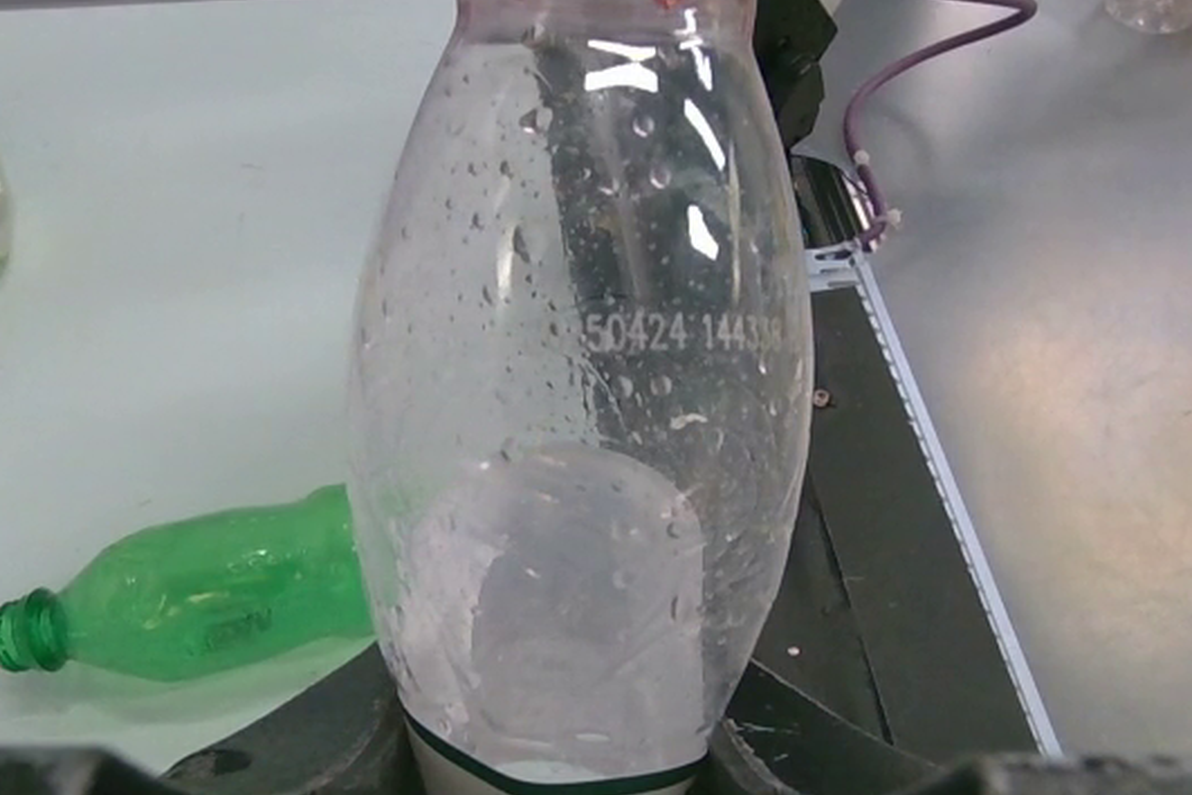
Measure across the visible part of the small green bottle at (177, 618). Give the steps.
Physical size ≈ 5.9 cm
Edges: (157, 526), (191, 678)
Size in pixels = √((191 - 157)² + (678 - 526)²) = 156 px
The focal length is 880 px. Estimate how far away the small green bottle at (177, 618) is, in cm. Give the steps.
Depth = focal length × physical size / size in pixels = 880 × 5.9 / 156 = 33.3 cm
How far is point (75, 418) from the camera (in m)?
0.41
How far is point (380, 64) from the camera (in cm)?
54.7
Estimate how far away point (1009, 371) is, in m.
0.44
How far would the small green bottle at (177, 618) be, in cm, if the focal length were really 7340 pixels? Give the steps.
Depth = focal length × physical size / size in pixels = 7340 × 5.9 / 156 = 277.6 cm
